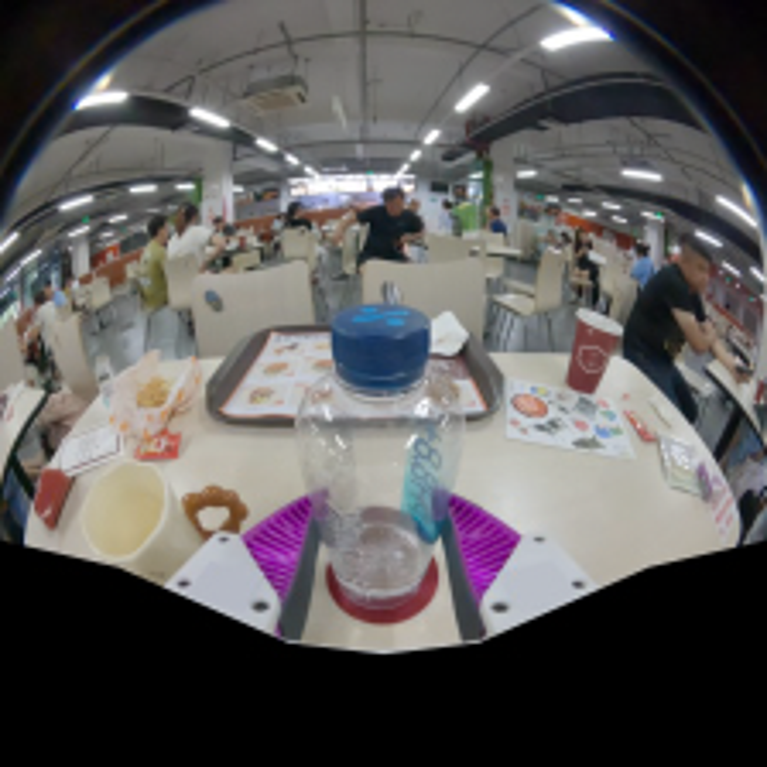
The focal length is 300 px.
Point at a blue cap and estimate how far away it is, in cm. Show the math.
Location: (378, 340)
Endpoints: (333, 349), (429, 349)
Span in pixels = 429 - 333 = 96 px
True span ≈ 2.7 cm
Distance from the camera = focal length · true span / span in pixels = 300 · 2.7 / 96 = 8.4 cm
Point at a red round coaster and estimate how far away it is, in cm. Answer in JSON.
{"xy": [381, 611], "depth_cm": 17.5}
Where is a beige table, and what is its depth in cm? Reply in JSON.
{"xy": [566, 498], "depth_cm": 25.9}
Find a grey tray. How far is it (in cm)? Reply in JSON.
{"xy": [258, 371], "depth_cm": 46.5}
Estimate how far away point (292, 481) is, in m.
0.288
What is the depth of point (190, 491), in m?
0.259
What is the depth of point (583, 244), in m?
3.403
